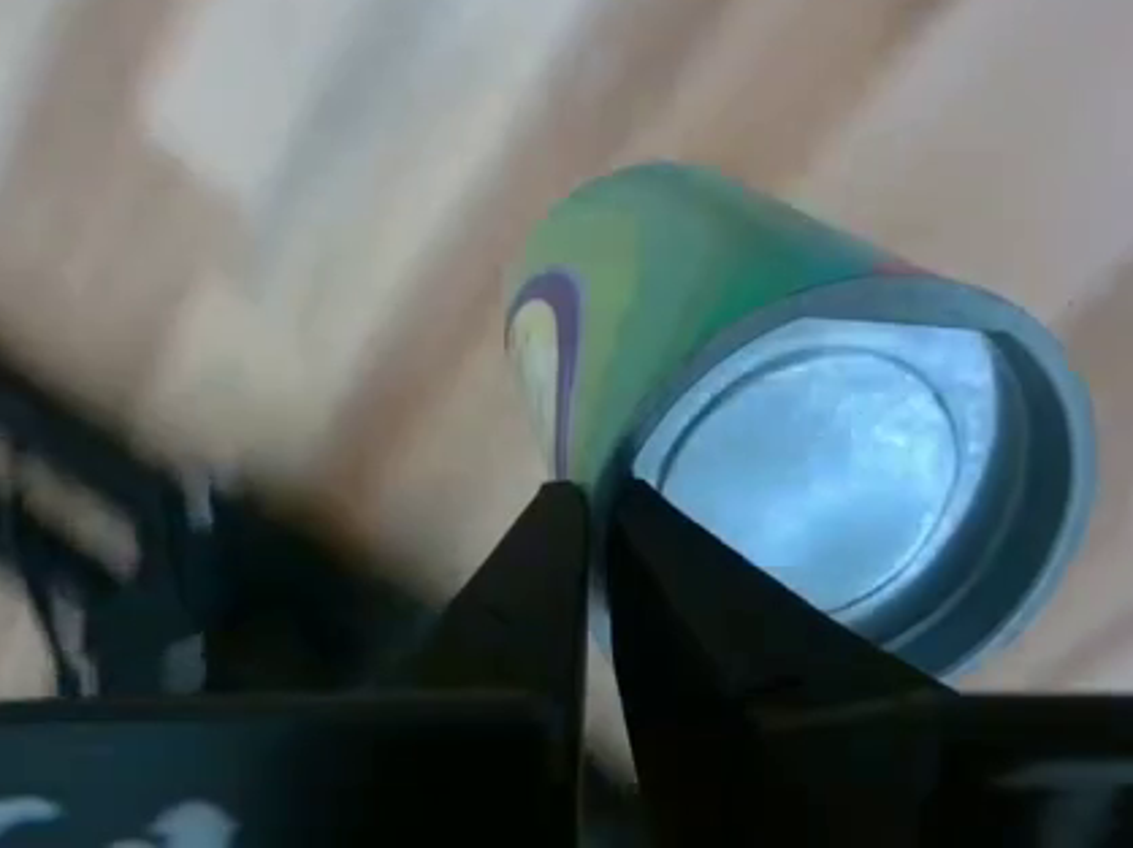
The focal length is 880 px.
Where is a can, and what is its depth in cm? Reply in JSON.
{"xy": [819, 388], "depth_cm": 12.5}
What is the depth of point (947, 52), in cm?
23.2
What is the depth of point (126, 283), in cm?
29.9
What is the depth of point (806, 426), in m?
0.126
